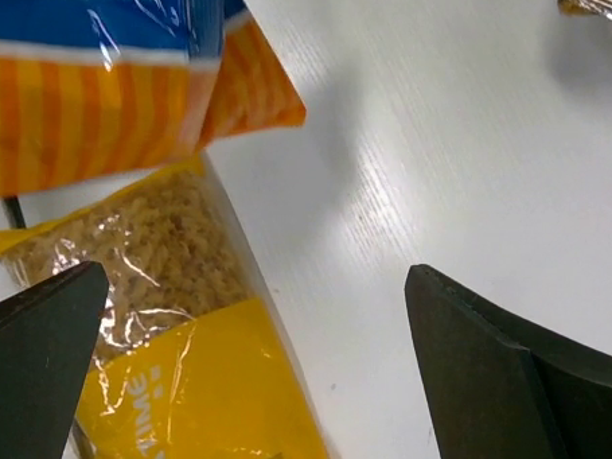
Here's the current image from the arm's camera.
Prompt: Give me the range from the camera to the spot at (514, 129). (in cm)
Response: Estimated at 39.0 centimetres.

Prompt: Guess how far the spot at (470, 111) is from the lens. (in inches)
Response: Approximately 15.7 inches.

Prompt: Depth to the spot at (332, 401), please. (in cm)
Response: Its depth is about 38.3 centimetres.

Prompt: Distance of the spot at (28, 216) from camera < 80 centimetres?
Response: Yes.

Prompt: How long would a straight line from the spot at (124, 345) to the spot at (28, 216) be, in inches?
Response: Best guess: 6.8 inches.

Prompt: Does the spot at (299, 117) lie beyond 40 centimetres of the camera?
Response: No.

